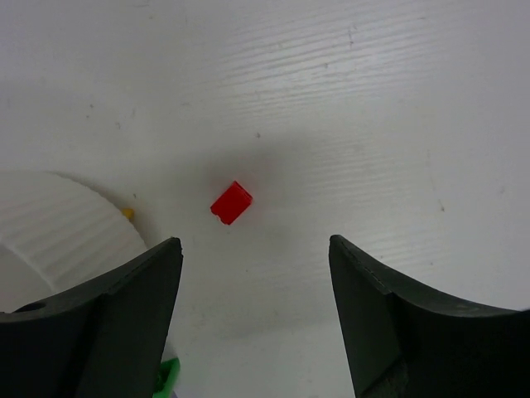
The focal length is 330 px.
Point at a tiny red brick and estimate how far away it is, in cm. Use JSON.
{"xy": [231, 202], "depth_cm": 19.5}
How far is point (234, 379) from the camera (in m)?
0.239
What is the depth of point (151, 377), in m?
0.109
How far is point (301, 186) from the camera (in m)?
0.203
